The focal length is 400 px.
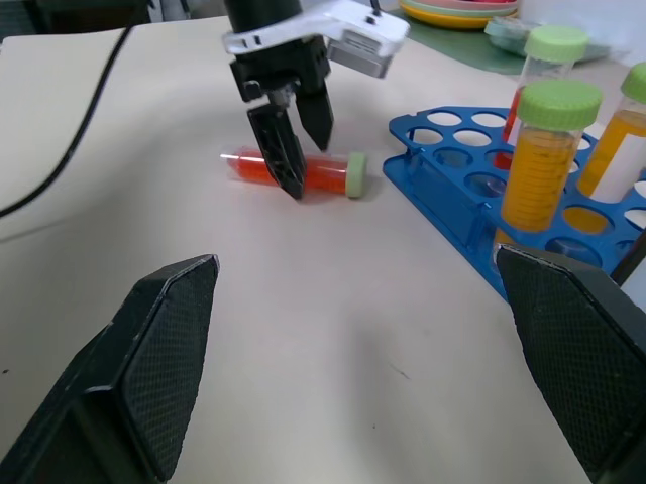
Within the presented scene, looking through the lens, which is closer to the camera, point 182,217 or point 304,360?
point 304,360

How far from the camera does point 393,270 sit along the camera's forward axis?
0.829 ft

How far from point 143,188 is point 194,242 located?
0.081m

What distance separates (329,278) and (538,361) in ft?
0.558

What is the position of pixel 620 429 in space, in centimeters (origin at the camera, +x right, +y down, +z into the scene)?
(4.6, 2.9, 6.0)

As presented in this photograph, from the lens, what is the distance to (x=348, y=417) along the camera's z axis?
181 mm

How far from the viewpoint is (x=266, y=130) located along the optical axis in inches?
10.44

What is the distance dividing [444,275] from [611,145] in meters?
0.121

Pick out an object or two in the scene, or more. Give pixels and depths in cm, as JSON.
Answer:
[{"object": "red tube", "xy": [328, 175], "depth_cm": 30.1}]

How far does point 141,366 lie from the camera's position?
0.199 feet

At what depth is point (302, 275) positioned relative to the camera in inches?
9.73

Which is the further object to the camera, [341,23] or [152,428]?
[341,23]

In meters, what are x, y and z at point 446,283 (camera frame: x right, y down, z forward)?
(0.079, 0.027, 0.245)

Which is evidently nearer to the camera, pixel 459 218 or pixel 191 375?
pixel 191 375

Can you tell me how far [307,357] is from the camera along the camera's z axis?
205 millimetres

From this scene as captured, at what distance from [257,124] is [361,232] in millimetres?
101

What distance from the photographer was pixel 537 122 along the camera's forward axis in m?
0.186

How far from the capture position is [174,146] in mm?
356
